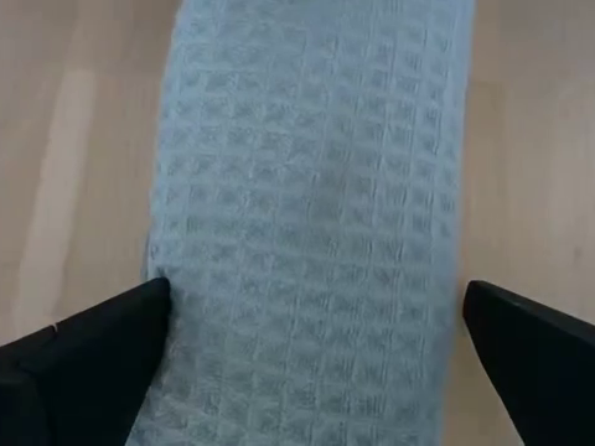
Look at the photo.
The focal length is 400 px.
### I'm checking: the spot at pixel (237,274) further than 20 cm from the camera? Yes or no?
no

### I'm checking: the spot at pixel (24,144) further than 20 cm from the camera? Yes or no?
no

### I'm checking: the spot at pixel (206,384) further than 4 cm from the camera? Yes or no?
yes

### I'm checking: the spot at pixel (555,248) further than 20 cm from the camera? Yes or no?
no

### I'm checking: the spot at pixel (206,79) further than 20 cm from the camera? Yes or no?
no

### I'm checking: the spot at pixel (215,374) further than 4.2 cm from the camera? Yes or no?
yes

